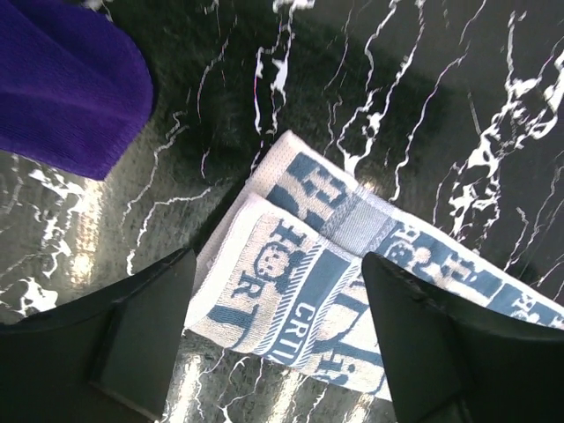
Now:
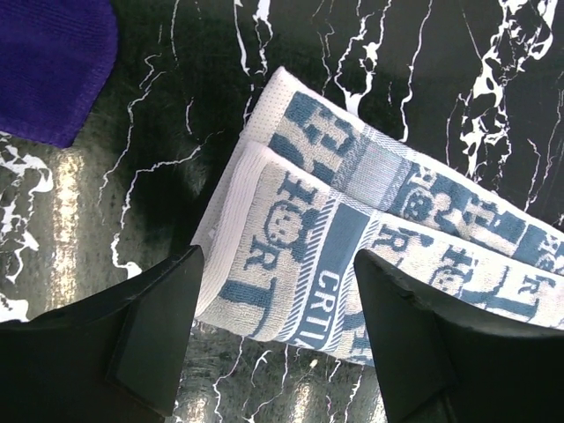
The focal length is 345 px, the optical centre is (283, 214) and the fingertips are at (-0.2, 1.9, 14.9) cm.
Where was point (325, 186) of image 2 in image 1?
[314, 233]
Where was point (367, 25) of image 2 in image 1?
[374, 98]
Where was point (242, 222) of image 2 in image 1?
[235, 260]
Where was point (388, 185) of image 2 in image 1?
[371, 237]
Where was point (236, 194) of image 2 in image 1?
[234, 234]
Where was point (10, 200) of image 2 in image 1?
[53, 215]
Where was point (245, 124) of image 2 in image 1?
[251, 174]
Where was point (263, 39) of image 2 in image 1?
[276, 105]
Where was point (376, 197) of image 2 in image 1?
[359, 246]
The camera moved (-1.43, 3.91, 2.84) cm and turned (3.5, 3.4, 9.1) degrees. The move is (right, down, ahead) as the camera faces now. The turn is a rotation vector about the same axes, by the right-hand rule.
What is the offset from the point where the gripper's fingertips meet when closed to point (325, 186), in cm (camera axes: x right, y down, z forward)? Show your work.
In image 1: (314, 233)
Lens distortion: small
Corrected for the turn = (314, 233) rotated by (-3.5, -3.4, -9.1) degrees = (298, 251)
Disparity in y = 251 - 186 = 65 px
Pixels from centre = 251 - 214 = 37 px
Depth = (focal length × move down - pixels from centre × move ahead) / disparity = (345 × 3.91 - 37 × 2.84) / 65 = (1348.95 - 105.08) / 65 = 1243.87 / 65 = 19.1 cm
Right of the camera = (x - centre x) × depth / focal length = (325 - 283) × 19.1 / 345 = 2.3 cm
Down from the camera = (y - centre y) × depth / focal length = (186 - 214) × 19.1 / 345 = -1.6 cm
Offset = (right, down, depth) - fingertips = (2.3, -1.6, 19.1) - (-0.2, 1.9, 14.9) = (2.5, -3.5, 4.2) cm
Is that point where the fingertips would close? no
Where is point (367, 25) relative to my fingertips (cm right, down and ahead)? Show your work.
In image 1: (374, 98)
Lens distortion: small
Corrected for the turn = (374, 98) rotated by (-3.5, -3.4, -9.1) degrees = (334, 111)
Disparity in y = 111 - 25 = 86 px
Pixels from centre = 111 - 214 = -103 px
Depth = (focal length × move down - pixels from centre × move ahead) / disparity = (345 × 3.91 - (-103) × 2.84) / 86 = (1348.95 - (-292.52)) / 86 = 1641.47 / 86 = 19.1 cm
Right of the camera = (x - centre x) × depth / focal length = (367 - 283) × 19.1 / 345 = 4.7 cm
Down from the camera = (y - centre y) × depth / focal length = (25 - 214) × 19.1 / 345 = -10.5 cm
Offset = (right, down, depth) - fingertips = (4.7, -10.5, 19.1) - (-0.2, 1.9, 14.9) = (4.9, -12.4, 4.2) cm
Is that point where the fingertips would close? no
